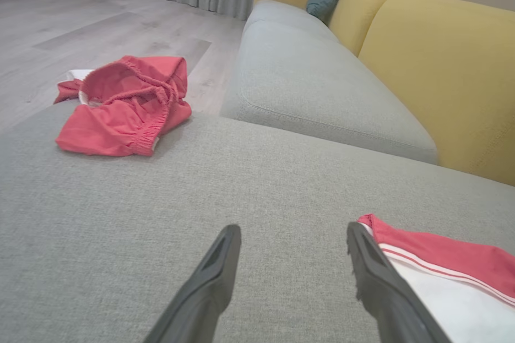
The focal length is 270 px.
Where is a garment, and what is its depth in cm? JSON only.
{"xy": [131, 91], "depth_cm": 29.9}
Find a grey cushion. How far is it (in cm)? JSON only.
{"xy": [78, 233], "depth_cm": 20.2}
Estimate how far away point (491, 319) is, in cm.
21.0
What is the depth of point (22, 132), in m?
0.283
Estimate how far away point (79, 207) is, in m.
0.219
